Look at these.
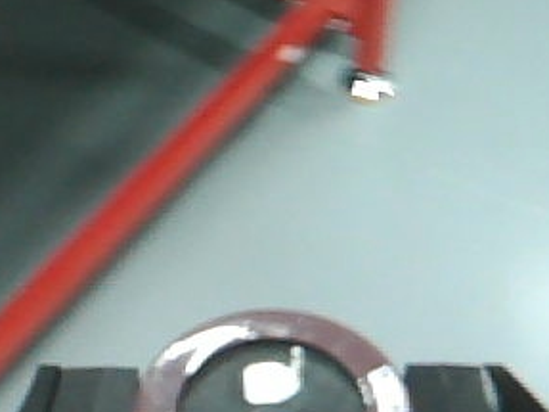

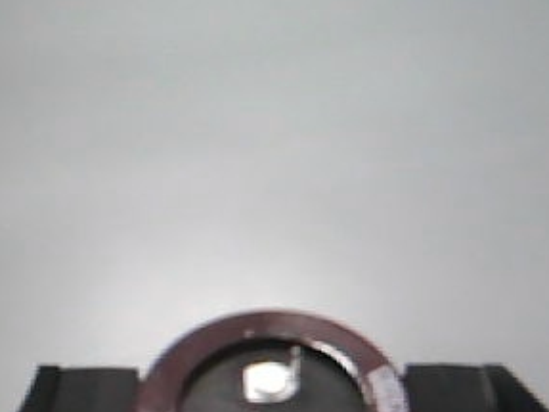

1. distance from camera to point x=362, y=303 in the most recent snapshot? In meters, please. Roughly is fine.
Maybe 1.3 m.
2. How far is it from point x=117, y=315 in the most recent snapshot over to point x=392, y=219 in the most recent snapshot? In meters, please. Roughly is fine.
Looks like 0.4 m.
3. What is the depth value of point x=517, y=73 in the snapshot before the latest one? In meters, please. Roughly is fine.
The camera is 1.5 m from point x=517, y=73 in the snapshot before the latest one.
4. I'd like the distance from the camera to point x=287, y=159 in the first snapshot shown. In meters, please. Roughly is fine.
1.5 m or so.
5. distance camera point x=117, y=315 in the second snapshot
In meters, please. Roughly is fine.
The camera is 1.3 m from point x=117, y=315 in the second snapshot.
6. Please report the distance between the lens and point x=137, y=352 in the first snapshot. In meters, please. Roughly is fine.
It's roughly 1.3 m from the lens.
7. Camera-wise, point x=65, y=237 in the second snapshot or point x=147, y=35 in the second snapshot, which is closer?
Looks like point x=65, y=237 in the second snapshot.
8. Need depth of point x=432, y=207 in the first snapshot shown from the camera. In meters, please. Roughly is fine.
It's about 1.4 m away.
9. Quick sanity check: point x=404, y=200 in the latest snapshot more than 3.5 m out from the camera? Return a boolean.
False
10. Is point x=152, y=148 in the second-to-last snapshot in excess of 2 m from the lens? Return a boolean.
False
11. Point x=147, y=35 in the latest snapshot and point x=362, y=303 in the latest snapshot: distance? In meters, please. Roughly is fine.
Around 0.6 m.
